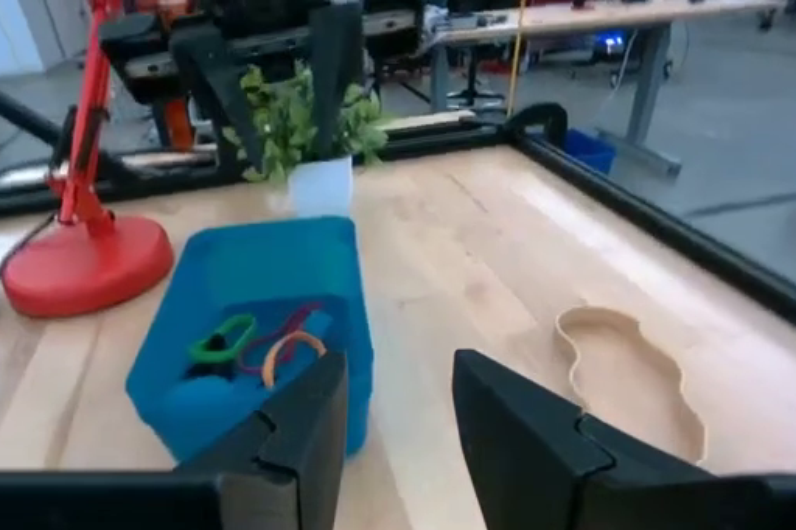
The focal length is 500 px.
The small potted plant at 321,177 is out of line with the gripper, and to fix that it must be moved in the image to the right.
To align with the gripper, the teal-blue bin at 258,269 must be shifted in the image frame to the right.
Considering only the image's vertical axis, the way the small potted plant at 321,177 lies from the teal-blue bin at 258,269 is up.
